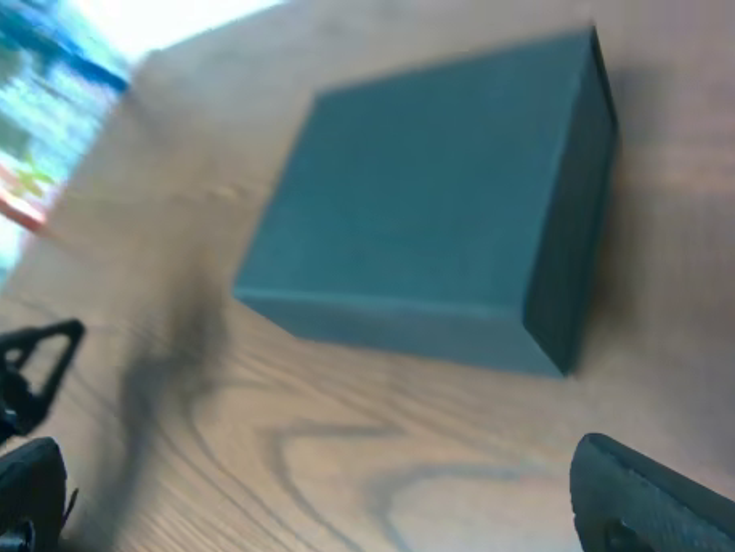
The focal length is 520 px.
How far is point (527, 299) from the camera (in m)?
0.23
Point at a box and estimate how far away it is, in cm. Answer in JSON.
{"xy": [422, 247], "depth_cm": 27.2}
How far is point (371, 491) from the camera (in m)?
0.32
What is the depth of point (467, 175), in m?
0.28
